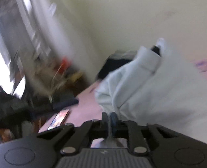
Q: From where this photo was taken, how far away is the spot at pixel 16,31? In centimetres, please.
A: 145.2 centimetres.
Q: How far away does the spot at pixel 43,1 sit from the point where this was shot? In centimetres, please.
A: I'd estimate 65.2 centimetres.
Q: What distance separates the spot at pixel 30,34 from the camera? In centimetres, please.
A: About 102.7 centimetres.
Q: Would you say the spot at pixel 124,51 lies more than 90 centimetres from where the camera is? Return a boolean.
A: False
